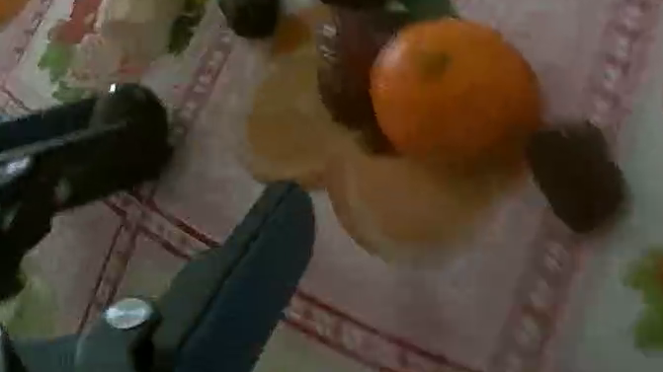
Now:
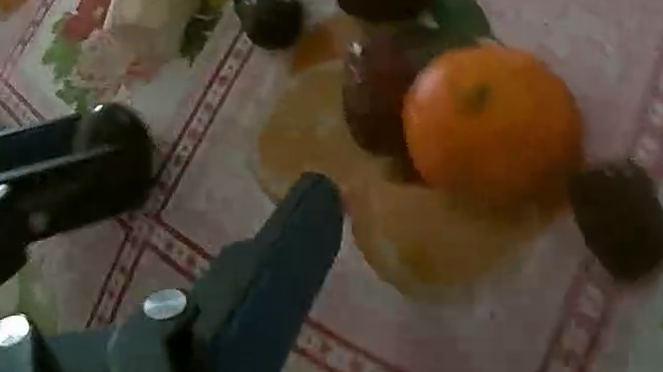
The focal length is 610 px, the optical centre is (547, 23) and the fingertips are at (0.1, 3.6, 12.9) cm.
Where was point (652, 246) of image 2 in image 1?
[608, 200]
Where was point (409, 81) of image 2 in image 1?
[375, 55]
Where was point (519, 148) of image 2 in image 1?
[478, 112]
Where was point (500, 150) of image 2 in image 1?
[461, 114]
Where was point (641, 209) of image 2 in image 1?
[597, 166]
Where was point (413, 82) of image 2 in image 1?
[379, 55]
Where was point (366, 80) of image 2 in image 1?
[339, 62]
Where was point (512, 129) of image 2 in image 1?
[471, 94]
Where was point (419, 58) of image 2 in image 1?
[385, 36]
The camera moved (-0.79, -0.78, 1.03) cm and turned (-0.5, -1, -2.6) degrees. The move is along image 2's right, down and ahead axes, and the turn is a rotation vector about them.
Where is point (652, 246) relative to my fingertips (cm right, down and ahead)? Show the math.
In image 1: (608, 200)
Lens distortion: too large to triangulate
Depth by eye ≈ 11.5 cm
Right of the camera ≈ 2.1 cm
Down from the camera ≈ 4.5 cm
From the fingertips = (right, down, depth) - fingertips = (2.1, 4.5, 11.5) - (0.1, 3.6, 12.9) = (2.0, 0.9, -1.4) cm
Would closing now pinch that exact spot? yes
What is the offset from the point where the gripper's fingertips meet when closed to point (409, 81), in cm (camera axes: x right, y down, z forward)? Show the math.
In image 1: (375, 55)
Lens distortion: small
Corrected for the turn = (375, 55) rotated by (0.5, 1, 2.6) degrees = (385, 42)
Shift in y = 42 - 81 = -39 px
Pixels from centre = 42 - 23 = 19 px
Depth = (focal length · move down - pixels from centre · move ahead) / shift = (610 · (-0.78) - 19 · 1.03) / (-39) = (-475.8 - 19.57) / (-39) = -495.37 / (-39) = 12.7 cm
Right of the camera = (x - centre x) · depth / focal length = (409 - 547) · 12.7 / 610 = -2.9 cm
Down from the camera = (y - centre y) · depth / focal length = (81 - 23) · 12.7 / 610 = 1.2 cm
From the fingertips = (right, down, depth) - fingertips = (-2.9, 1.2, 12.7) - (0.1, 3.6, 12.9) = (-3.0, -2.4, -0.2) cm
Would closing now pinch that exact spot? no
